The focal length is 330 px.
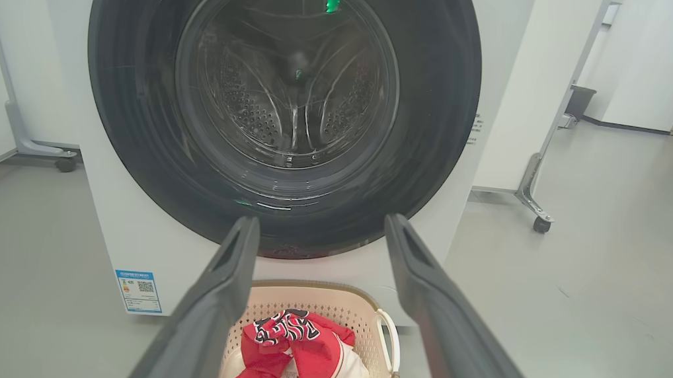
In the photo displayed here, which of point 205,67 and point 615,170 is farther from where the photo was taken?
point 615,170

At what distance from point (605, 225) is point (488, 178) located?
0.441 metres

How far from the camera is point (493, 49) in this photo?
399 millimetres

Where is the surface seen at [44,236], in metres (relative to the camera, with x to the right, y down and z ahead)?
(-0.723, 0.122, 0.760)

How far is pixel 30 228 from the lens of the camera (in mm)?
772

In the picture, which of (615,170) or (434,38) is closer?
(434,38)

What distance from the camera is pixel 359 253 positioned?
1.782 feet

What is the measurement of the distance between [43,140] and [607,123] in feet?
11.960

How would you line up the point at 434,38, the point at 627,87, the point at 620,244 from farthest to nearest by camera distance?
the point at 627,87
the point at 620,244
the point at 434,38

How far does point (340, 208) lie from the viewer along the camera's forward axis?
0.470 metres

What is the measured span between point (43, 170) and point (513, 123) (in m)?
1.558

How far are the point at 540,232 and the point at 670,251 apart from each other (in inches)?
17.09

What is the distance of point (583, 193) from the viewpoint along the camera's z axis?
1415mm

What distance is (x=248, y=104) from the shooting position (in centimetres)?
46.1

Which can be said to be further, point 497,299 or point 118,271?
point 497,299

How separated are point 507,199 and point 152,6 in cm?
126.9

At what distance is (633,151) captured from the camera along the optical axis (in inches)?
83.82

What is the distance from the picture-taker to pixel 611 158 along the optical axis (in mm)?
1908

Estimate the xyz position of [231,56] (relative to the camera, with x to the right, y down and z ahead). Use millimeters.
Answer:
(-142, -179, 424)

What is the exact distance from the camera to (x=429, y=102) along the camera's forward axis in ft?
1.313

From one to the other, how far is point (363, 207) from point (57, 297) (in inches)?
25.34

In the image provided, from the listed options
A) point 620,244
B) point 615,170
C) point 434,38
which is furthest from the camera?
point 615,170

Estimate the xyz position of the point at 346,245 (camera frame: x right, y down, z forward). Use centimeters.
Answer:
(1.5, 8.3, 48.2)
